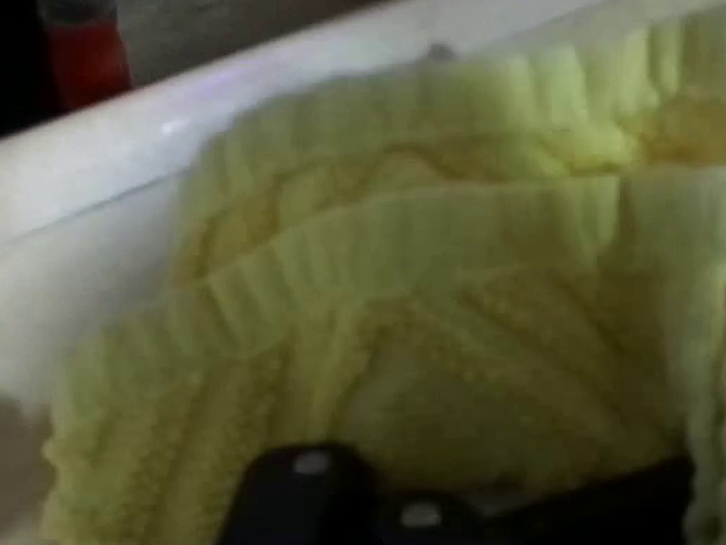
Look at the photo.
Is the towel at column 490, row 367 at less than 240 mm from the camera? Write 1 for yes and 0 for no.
1
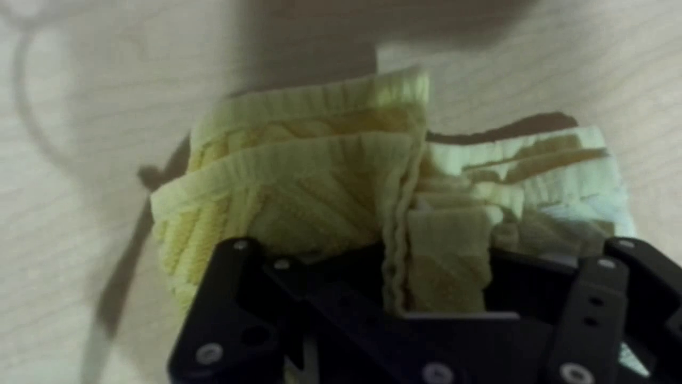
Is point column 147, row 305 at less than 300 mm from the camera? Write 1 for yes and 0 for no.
1
